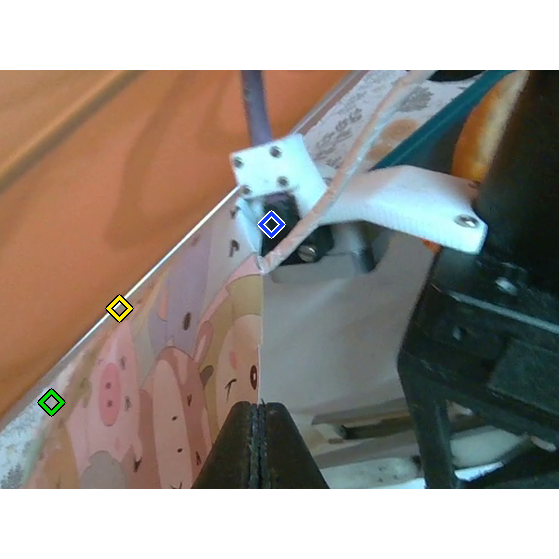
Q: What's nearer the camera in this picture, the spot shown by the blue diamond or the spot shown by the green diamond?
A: The spot shown by the blue diamond
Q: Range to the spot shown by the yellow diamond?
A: 21.1 in
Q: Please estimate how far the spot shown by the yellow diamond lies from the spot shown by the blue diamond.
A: 17.3 in
